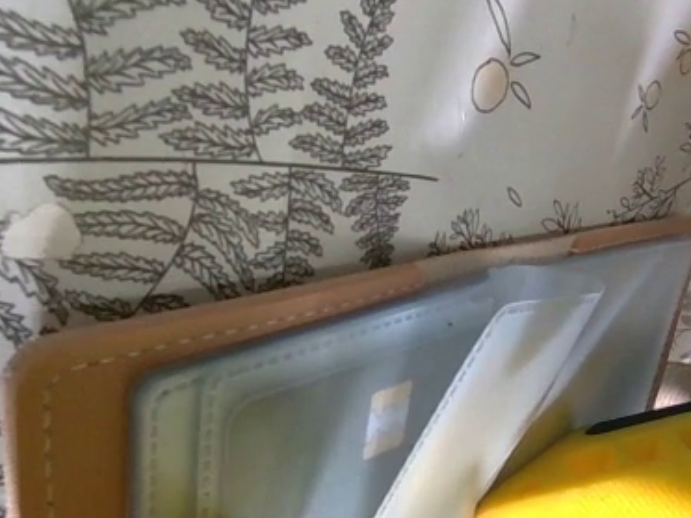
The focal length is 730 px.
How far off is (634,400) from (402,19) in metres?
0.126

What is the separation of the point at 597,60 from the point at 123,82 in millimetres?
86

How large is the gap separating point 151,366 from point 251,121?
0.030 m

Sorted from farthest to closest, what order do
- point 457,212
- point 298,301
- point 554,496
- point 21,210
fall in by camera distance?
point 554,496
point 457,212
point 298,301
point 21,210

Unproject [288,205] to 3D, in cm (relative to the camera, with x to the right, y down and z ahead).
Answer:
(-0.7, -0.7, 9.1)

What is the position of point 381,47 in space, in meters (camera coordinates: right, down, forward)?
(0.005, -0.026, 0.093)

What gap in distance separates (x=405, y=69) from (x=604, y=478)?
0.295 feet

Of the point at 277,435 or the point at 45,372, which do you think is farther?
the point at 277,435

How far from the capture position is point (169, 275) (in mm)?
82

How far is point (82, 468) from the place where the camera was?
76 mm

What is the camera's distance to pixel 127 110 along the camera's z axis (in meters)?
0.073

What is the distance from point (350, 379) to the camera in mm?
100

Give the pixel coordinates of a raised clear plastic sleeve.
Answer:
[496, 409]

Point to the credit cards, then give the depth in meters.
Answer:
(376, 427), 0.108 meters

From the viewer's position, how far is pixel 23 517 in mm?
73

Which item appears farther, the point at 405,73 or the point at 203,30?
the point at 405,73

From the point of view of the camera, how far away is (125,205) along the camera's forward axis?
76 millimetres

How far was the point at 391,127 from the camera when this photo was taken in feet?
0.323

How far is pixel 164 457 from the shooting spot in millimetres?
81
